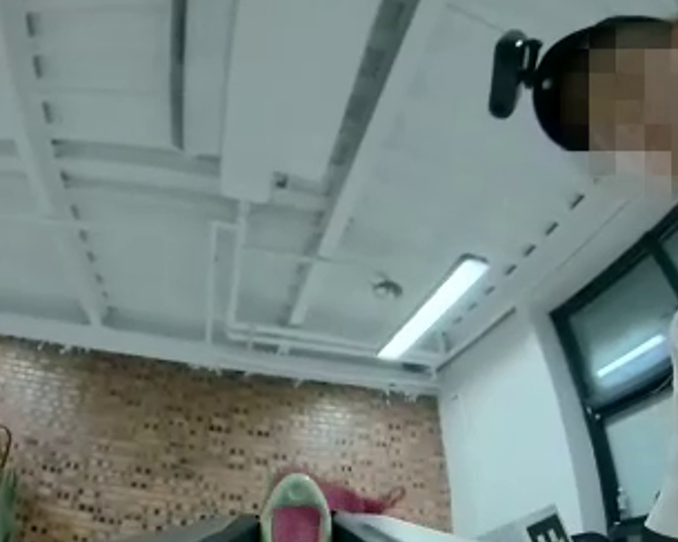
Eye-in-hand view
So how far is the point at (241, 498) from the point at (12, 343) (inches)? 102.4 in
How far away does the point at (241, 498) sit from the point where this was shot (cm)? 212.3 cm
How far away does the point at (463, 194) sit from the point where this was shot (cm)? 218.0 cm
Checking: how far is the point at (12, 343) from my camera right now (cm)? 222.6 cm
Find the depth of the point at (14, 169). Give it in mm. 1664 mm
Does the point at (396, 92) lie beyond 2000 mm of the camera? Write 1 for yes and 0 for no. 0
